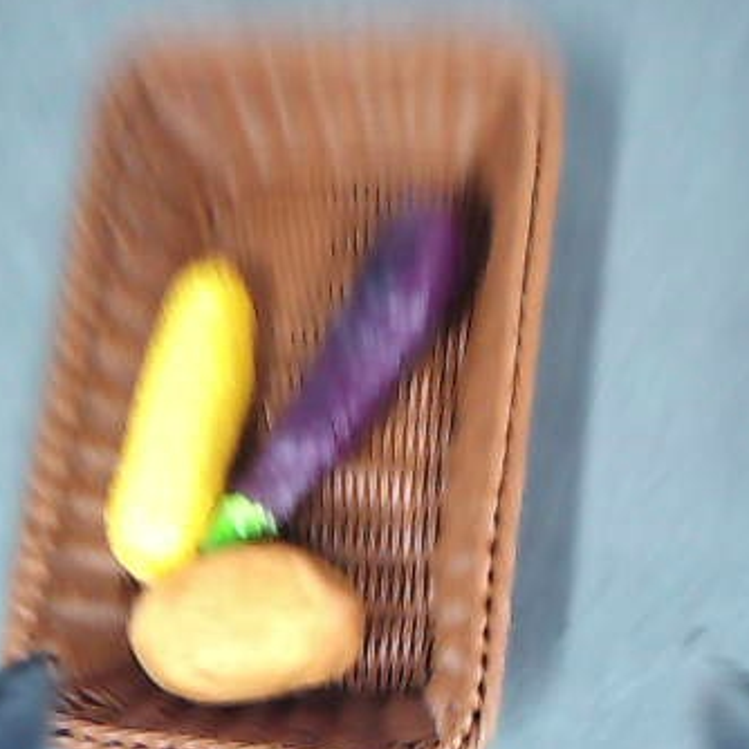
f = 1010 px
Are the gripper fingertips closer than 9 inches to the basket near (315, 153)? No.
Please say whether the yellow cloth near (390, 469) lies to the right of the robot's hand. No yellow cloth in view, so I can't say.
